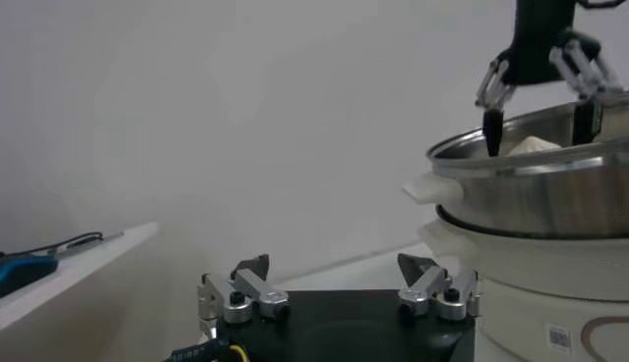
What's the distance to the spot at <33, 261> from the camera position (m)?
0.380 meters
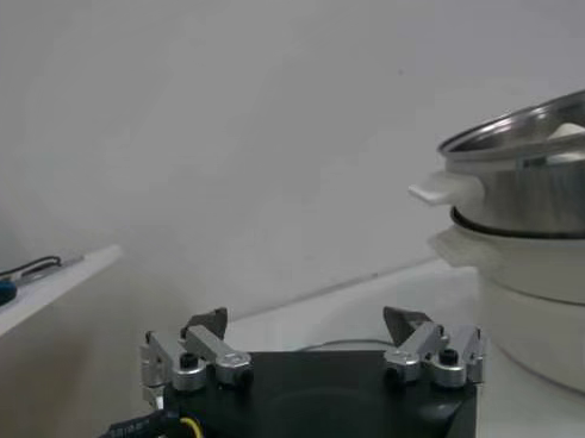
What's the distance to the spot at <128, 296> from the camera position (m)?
0.719 meters
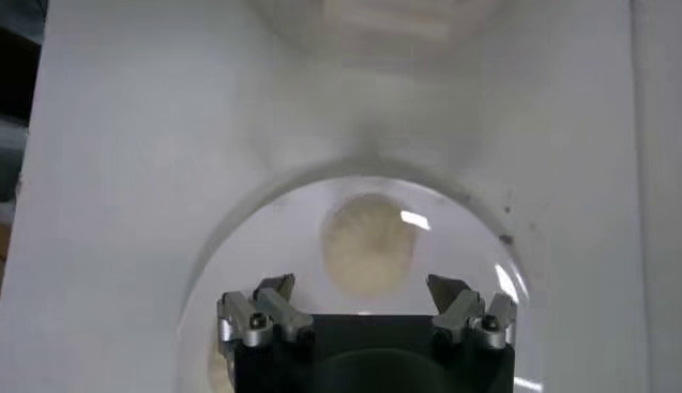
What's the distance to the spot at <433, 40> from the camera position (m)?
0.356 meters
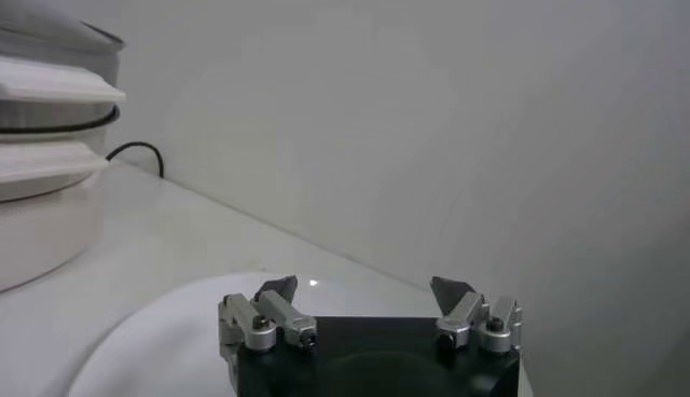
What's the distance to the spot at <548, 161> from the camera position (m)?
0.459 meters
